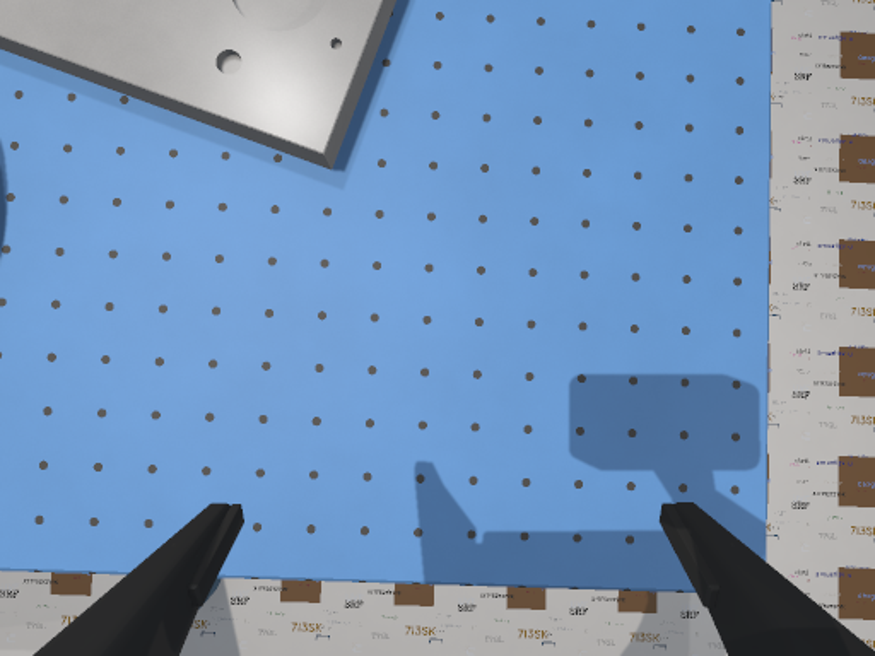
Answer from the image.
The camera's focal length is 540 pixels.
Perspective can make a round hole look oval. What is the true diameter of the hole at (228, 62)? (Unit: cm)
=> roughly 1cm
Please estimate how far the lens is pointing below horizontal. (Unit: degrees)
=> roughly 87°
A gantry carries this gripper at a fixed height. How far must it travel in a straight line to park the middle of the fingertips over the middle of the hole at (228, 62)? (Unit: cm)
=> roughly 17cm
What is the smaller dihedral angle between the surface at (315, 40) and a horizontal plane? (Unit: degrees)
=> roughly 0°
